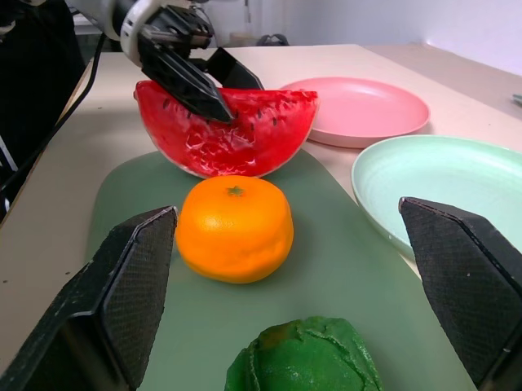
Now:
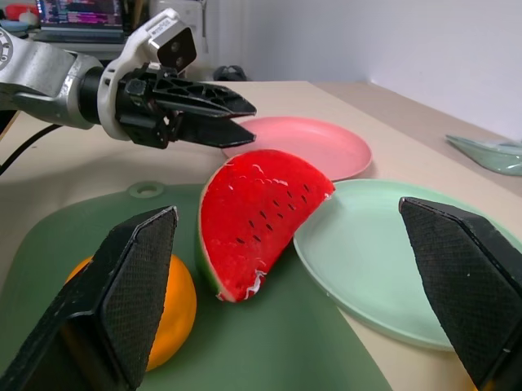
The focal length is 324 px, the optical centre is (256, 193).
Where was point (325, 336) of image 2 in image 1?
[383, 281]
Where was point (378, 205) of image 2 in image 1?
[437, 162]
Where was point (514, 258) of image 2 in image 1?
on the gripper
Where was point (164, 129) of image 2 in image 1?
moved
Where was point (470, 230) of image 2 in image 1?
on the gripper
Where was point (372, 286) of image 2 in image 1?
hidden
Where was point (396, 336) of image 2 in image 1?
hidden
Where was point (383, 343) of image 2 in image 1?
hidden
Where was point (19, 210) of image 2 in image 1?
[84, 161]
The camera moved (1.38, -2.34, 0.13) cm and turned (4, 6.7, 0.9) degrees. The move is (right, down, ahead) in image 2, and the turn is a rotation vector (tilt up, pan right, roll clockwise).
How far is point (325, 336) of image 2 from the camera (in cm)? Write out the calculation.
In image 1: (383, 281)
Lens distortion: small
With the camera's turn undone = (383, 281) rotated by (-4, -6.7, -0.9) degrees = (345, 300)
Shift in y = 300 − 336 = -36 px
Pixels from centre = 300 − 193 = 107 px
Depth = (focal length × move down − pixels from centre × move ahead) ÷ shift = (324 × (-2.34) − 107 × 0.13) ÷ (-36) = (-758.16 − 13.91) ÷ (-36) = -772.07 ÷ (-36) = 21.4 cm
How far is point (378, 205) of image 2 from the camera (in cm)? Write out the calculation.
In image 1: (437, 162)
Lens distortion: small
With the camera's turn undone = (437, 162) rotated by (-4, -6.7, -0.9) degrees = (389, 183)
Shift in y = 183 − 205 = -22 px
Pixels from centre = 183 − 193 = -10 px
Depth = (focal length × move down − pixels from centre × move ahead) ÷ shift = (324 × (-2.34) − (-10) × 0.13) ÷ (-22) = (-758.16 − (-1.3)) ÷ (-22) = -756.86 ÷ (-22) = 34.4 cm
